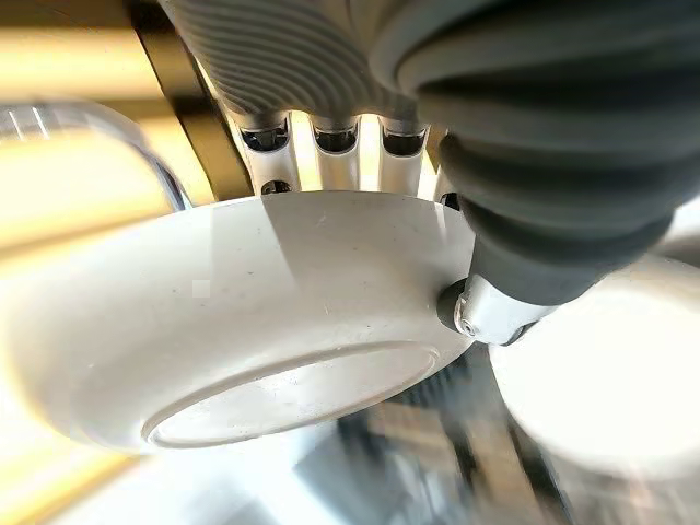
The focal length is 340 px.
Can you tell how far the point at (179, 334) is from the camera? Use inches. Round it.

Its depth is about 4 in.

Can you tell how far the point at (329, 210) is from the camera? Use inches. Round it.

Its depth is about 4 in.

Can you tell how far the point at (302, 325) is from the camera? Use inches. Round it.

Its depth is about 4 in.

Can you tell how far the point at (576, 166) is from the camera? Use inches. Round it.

Its depth is about 2 in.

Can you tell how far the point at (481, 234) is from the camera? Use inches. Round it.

Its depth is about 3 in.

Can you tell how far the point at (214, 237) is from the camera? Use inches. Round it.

Its depth is about 4 in.

